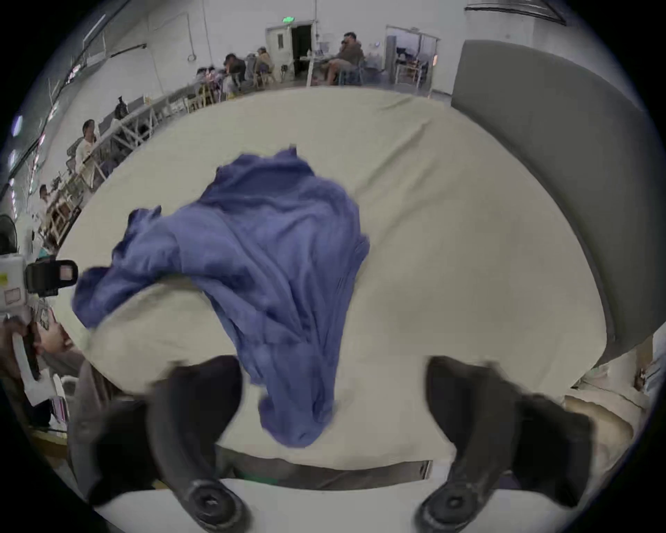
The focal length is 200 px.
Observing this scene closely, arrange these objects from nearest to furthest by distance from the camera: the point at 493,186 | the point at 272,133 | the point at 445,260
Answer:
the point at 445,260
the point at 493,186
the point at 272,133

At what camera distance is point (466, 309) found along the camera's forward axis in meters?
0.181

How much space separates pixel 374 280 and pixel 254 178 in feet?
0.721

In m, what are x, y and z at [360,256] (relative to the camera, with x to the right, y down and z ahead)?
(0.031, -0.012, 0.219)

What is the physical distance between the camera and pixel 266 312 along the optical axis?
0.179m

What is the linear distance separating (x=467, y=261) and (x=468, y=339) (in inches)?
3.87

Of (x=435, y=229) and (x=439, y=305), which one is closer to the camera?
(x=439, y=305)

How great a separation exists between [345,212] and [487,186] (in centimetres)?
32.5

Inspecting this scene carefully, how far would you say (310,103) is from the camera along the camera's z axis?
58.1 cm

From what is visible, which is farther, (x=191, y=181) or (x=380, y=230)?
(x=191, y=181)

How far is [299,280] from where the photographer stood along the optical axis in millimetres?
199

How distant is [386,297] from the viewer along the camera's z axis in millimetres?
192

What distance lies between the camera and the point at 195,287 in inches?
7.63

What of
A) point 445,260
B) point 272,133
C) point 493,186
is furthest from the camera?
point 272,133

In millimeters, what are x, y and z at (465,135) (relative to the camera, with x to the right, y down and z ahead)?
(448, -442, 469)

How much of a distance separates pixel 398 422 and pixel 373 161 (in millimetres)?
379

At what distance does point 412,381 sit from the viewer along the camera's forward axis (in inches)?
5.97

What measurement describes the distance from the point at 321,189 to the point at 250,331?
0.198 metres

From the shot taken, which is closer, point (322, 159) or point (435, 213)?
point (435, 213)

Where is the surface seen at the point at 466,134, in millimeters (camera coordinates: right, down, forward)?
(464, -460, 480)

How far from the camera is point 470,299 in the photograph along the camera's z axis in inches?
7.33

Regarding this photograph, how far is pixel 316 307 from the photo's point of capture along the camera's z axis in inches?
7.46

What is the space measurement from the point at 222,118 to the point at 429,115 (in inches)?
33.12
